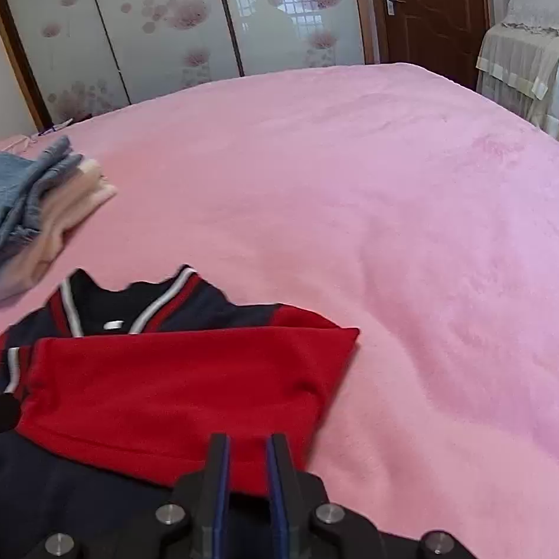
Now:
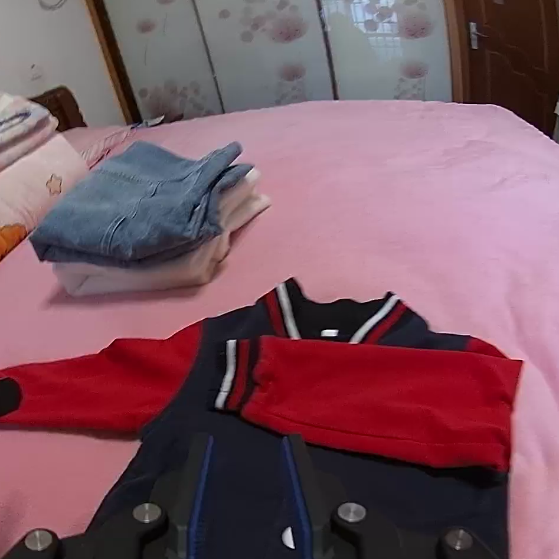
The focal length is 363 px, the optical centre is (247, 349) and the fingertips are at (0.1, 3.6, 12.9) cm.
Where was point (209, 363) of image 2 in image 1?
[3, 374]
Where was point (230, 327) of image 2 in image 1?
[24, 333]
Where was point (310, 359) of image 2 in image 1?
[83, 359]
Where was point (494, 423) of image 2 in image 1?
[288, 425]
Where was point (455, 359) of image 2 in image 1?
[245, 338]
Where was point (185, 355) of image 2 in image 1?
out of view
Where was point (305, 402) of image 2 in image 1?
[73, 410]
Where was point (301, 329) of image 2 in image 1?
[84, 324]
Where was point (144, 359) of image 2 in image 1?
out of view
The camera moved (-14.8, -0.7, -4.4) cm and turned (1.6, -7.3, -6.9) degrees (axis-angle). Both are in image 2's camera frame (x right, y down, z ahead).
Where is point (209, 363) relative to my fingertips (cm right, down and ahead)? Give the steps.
Same point in image 1: (3, 374)
Lens distortion: too large to triangulate
Depth by eye ≈ 34.2 cm
Right of the camera = (x − centre x) × depth / focal length = (209 − 247) × 34.2 / 363 = -3.6 cm
Down from the camera = (y − centre y) × depth / focal length = (363 − 349) × 34.2 / 363 = 1.3 cm
From the fingertips = (right, down, depth) − fingertips = (-3.6, 1.3, 34.2) − (0.1, 3.6, 12.9) = (-3.7, -2.3, 21.3) cm
Between the fingers? no
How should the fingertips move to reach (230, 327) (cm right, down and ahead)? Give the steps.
Same point in image 1: (24, 333)
Lens distortion: too large to triangulate
Depth by eye ≈ 36.0 cm
Right of the camera = (x − centre x) × depth / focal length = (230 − 247) × 36.0 / 363 = -1.7 cm
Down from the camera = (y − centre y) × depth / focal length = (327 − 349) × 36.0 / 363 = -2.2 cm
From the fingertips = (right, down, depth) − fingertips = (-1.7, -2.2, 36.0) − (0.1, 3.6, 12.9) = (-1.8, -5.8, 23.1) cm
Between the fingers? no
